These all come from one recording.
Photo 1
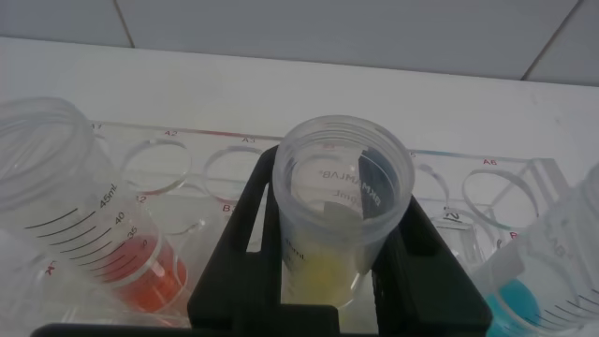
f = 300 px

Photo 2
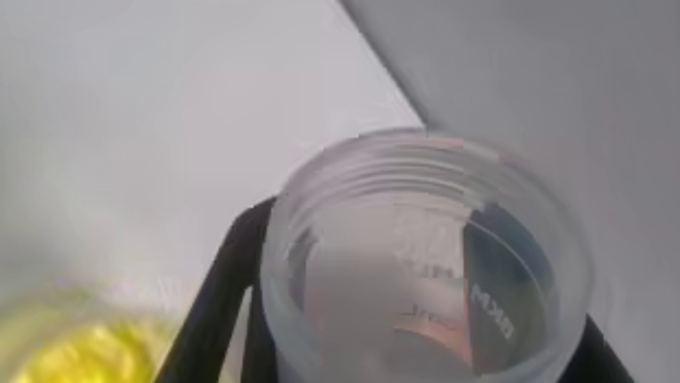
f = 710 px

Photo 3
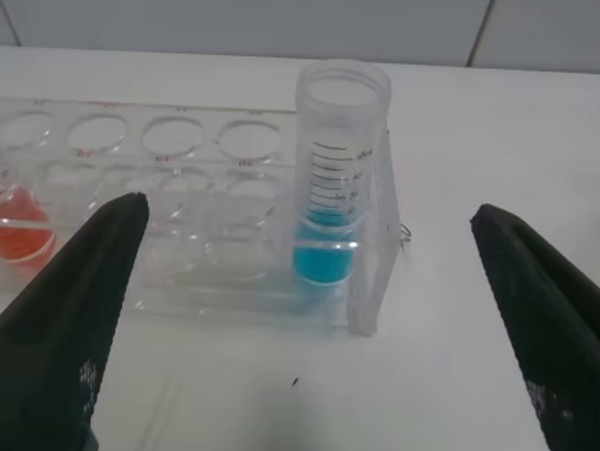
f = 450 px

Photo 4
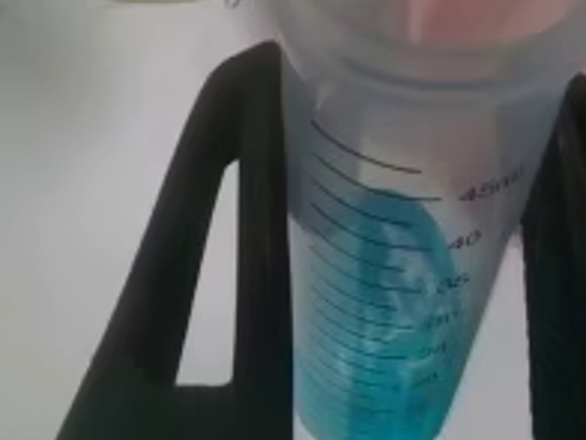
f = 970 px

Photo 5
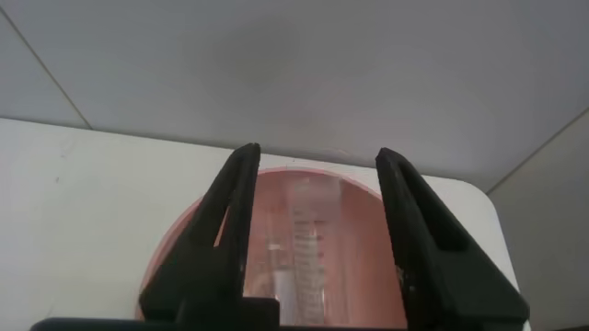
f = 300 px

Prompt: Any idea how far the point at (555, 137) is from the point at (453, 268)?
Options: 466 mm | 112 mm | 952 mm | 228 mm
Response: 228 mm

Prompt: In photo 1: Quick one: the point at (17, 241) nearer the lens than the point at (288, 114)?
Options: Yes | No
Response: Yes

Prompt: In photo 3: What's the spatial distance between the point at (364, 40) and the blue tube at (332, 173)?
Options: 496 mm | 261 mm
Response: 261 mm

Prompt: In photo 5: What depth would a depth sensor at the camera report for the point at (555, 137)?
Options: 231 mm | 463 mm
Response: 231 mm

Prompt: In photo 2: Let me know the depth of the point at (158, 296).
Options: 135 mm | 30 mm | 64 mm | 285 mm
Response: 285 mm

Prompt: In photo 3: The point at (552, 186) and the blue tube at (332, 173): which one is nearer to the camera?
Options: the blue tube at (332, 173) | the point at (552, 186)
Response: the blue tube at (332, 173)

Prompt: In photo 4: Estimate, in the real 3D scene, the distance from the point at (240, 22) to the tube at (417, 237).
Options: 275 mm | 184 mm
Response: 184 mm

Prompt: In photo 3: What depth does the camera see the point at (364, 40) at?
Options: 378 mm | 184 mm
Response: 378 mm

